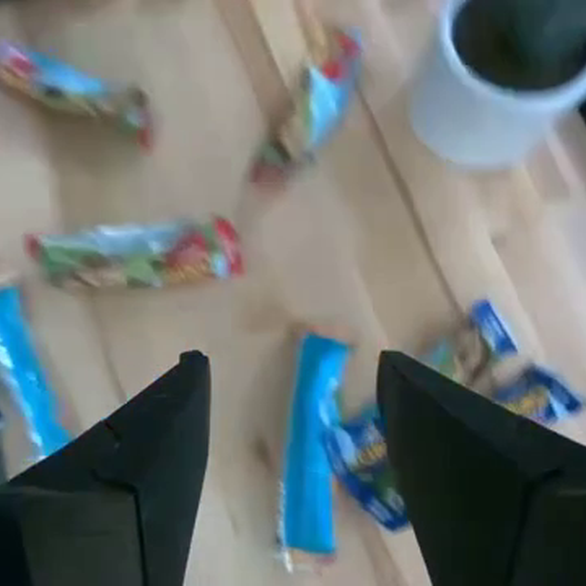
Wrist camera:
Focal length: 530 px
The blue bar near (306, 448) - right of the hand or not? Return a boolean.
true
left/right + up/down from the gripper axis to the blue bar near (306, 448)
1.8 centimeters right, then 12.3 centimeters down
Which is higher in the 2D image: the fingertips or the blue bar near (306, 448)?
the fingertips
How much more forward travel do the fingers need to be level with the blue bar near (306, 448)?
14.1 centimeters
